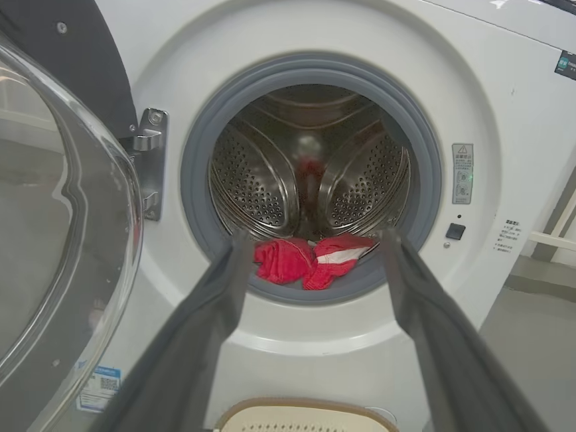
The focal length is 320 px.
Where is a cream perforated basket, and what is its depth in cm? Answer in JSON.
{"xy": [258, 414], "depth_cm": 49.7}
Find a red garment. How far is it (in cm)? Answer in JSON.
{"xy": [285, 255], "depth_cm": 51.3}
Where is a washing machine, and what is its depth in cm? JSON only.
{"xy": [243, 68], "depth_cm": 36.2}
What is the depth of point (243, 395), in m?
0.516
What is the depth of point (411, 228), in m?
0.442
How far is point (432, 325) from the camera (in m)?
0.069
